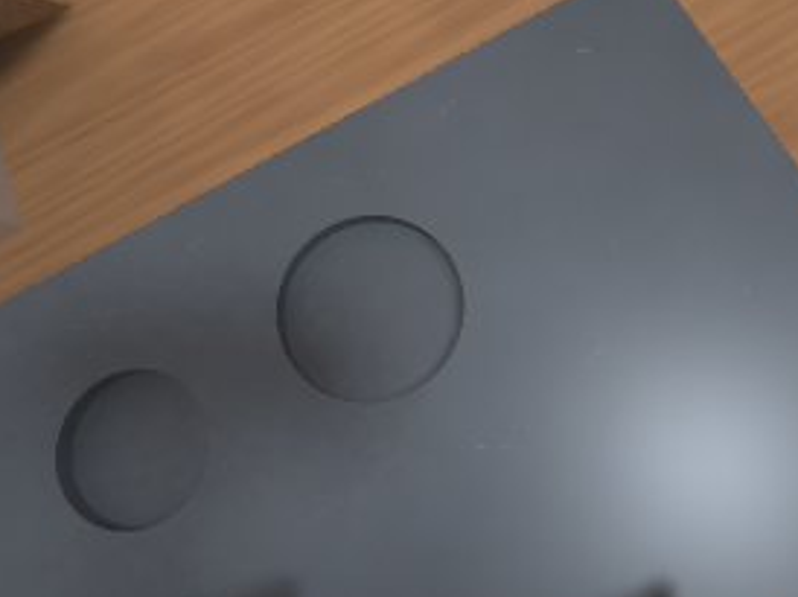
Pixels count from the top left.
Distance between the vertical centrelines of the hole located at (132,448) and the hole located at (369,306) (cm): 6.2
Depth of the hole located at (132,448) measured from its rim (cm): 0.6
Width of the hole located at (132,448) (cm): 3.6
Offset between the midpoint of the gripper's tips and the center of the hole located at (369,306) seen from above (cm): 7.1
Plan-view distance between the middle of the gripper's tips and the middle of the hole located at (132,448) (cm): 9.3
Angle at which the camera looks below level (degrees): 77
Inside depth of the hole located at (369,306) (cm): 0.6
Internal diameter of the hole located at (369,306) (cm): 4.4
